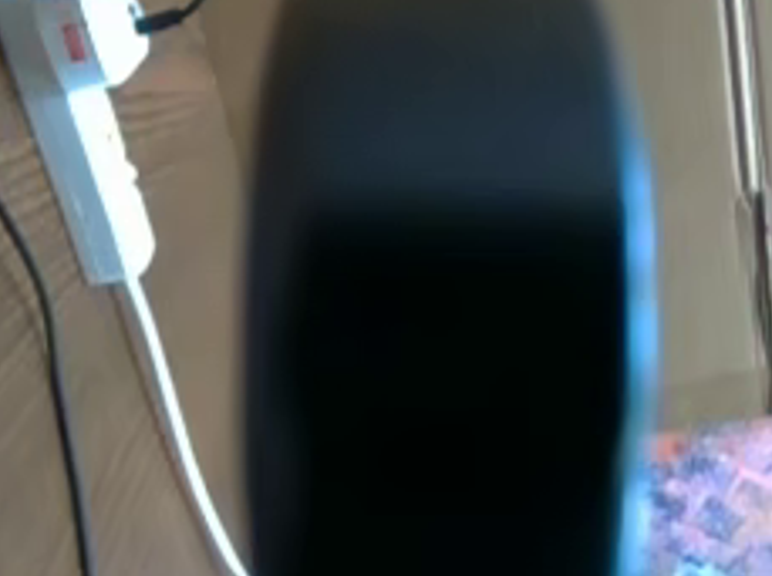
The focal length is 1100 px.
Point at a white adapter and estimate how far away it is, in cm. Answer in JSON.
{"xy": [65, 18], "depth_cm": 51.1}
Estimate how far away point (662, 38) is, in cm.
92.5
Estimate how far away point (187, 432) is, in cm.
69.2
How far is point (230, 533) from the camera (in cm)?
74.2
